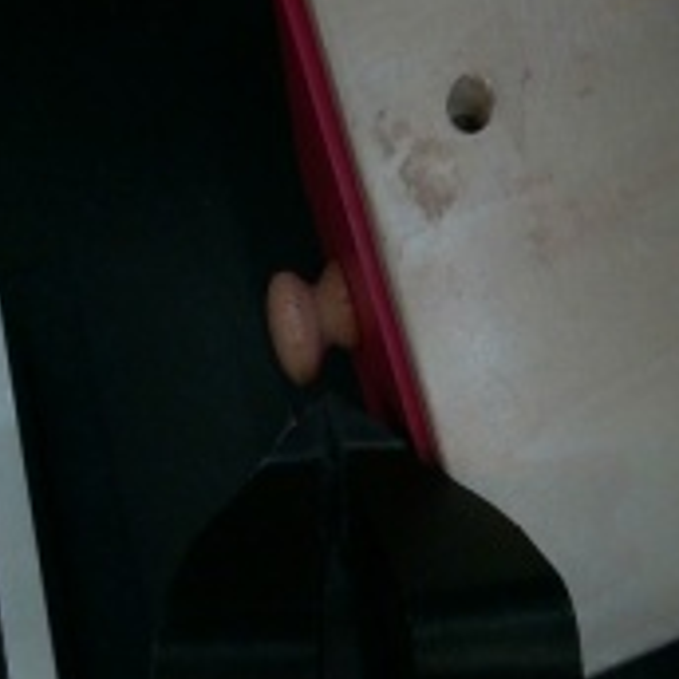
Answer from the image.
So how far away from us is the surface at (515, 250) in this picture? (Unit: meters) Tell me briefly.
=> Looks like 0.113 m.
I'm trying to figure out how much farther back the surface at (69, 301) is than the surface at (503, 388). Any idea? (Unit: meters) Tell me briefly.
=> 0.102 m, approximately.
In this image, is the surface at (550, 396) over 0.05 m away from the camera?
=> Yes
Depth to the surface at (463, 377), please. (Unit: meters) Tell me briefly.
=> Roughly 0.110 m from the viewpoint.
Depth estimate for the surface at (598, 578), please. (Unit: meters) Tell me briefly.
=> It's roughly 0.103 m from the lens.
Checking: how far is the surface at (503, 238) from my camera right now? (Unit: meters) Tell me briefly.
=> It's about 0.114 m away.
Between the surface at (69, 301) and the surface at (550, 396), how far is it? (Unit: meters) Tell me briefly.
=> About 0.167 m, straight-line.
